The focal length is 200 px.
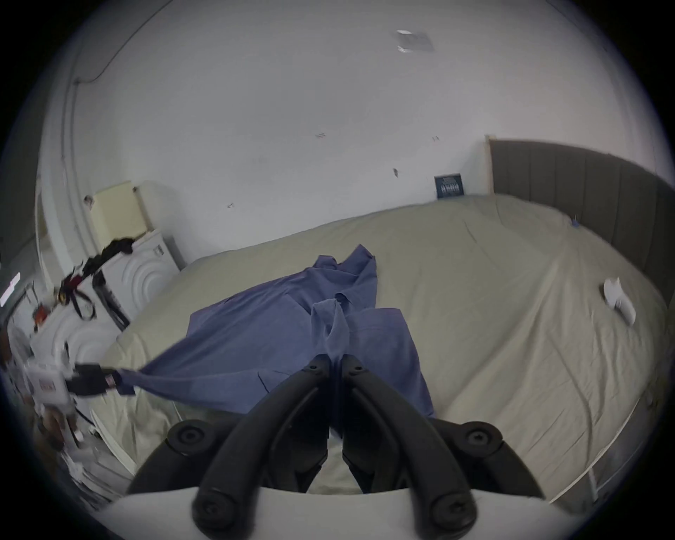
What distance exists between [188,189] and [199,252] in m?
0.463

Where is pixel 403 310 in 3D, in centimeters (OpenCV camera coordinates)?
(12.5, 7.7, 36.4)

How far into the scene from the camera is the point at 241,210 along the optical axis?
3.558 feet

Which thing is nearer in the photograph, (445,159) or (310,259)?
(310,259)

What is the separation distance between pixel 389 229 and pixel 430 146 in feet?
2.025

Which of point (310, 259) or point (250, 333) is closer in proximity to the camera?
point (250, 333)

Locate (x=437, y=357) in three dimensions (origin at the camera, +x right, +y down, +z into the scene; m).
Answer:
(0.151, 0.132, 0.262)

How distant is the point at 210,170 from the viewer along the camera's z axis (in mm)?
956

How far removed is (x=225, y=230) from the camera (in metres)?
1.150

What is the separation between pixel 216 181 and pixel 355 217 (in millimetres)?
869

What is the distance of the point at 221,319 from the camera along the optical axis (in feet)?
1.452

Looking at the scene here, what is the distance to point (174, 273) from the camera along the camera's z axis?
1118 mm

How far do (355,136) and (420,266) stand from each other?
80.0cm

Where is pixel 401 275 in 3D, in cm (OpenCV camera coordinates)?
(15.2, 1.2, 45.9)

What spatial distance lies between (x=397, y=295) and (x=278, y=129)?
1.022 m

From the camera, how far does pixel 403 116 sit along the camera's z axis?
0.809m

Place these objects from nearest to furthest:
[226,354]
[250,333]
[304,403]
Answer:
[304,403], [226,354], [250,333]

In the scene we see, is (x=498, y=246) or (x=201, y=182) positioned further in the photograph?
(x=201, y=182)

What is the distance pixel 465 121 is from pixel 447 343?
121.3cm

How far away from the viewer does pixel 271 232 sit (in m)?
1.145

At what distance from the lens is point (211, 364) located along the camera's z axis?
30.3 cm

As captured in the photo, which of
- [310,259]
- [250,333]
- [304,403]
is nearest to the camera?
[304,403]

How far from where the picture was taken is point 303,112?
816mm
